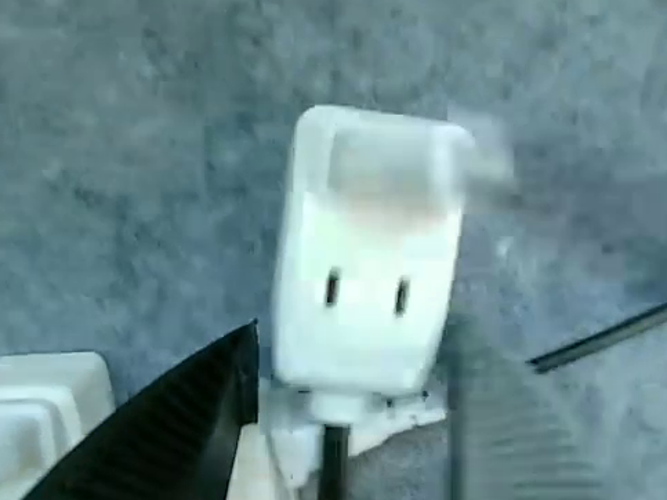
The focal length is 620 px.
Query: How far into the scene is the white outlet socket @ (369, 252), counting from the camera (centimetres)? Answer in a sentence.
Result: The white outlet socket @ (369, 252) sits about 10.5cm away.
Query: How far from the camera would you say the spot at pixel (663, 354) is (centimetres)? Tell me briefly.
Result: 13.5cm, roughly.
Query: Say which is nearer to the lens: the spot at pixel (250, 137) or the spot at pixel (137, 453). Answer in a sentence.
Result: That would be the spot at pixel (137, 453).
Query: What depth does the camera see the spot at pixel (62, 13) at (centimetres)? Tell me briefly.
Result: Roughly 12.1cm.
